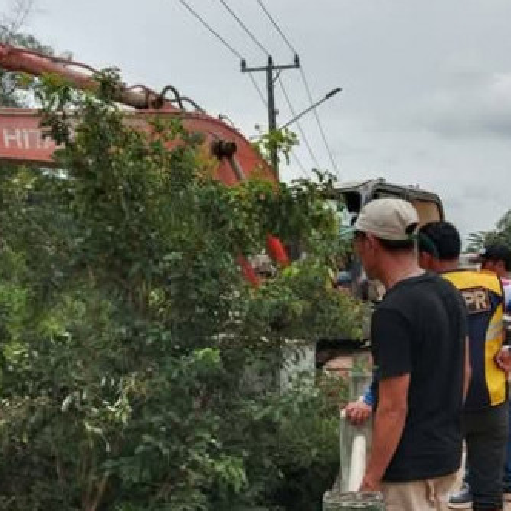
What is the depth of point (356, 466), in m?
3.154
